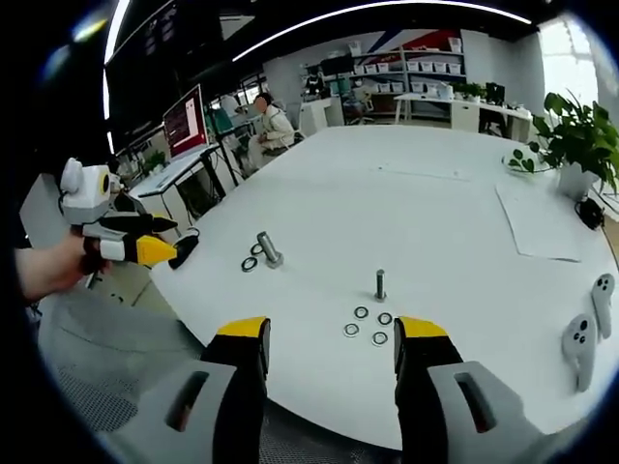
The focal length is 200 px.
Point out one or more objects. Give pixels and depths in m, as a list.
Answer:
- thin stud (380, 284): 0.238 m

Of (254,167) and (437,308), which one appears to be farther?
(254,167)

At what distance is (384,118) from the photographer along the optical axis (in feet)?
13.858

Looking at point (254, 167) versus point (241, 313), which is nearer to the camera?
point (241, 313)

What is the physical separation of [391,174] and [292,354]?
48.7 centimetres

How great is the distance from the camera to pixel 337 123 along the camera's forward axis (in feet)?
12.161

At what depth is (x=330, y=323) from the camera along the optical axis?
0.252 metres

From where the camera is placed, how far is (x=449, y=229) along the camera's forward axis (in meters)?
0.328

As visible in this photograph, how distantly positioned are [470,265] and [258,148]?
2639 mm

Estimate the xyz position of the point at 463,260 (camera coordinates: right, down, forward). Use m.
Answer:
(0.225, 0.048, 0.270)

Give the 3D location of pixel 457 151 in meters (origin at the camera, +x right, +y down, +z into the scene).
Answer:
(0.489, -0.288, 0.586)

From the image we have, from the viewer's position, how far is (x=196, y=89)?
0.498m

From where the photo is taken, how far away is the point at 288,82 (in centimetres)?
459.5

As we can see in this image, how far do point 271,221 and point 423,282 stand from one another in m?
0.351

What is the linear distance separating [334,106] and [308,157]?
138.94 inches

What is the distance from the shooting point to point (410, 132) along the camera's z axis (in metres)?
0.817

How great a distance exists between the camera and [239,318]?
0.281 meters

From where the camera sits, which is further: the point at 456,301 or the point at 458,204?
the point at 458,204
